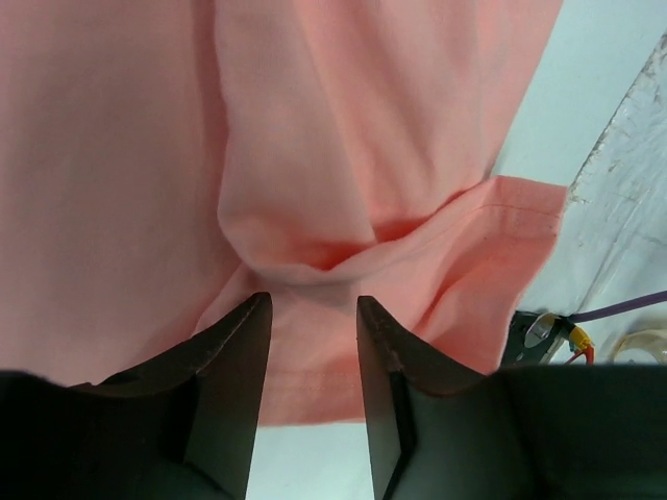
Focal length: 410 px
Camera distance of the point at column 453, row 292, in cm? Estimated at 18.7cm.
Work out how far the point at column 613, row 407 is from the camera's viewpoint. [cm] Approximately 3.2cm.
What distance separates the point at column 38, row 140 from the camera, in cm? 10.4cm.
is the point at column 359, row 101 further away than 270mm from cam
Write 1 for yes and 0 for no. 0
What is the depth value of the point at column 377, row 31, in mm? It's about 122mm away.
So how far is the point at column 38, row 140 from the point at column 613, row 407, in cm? I'd say 12.8cm.
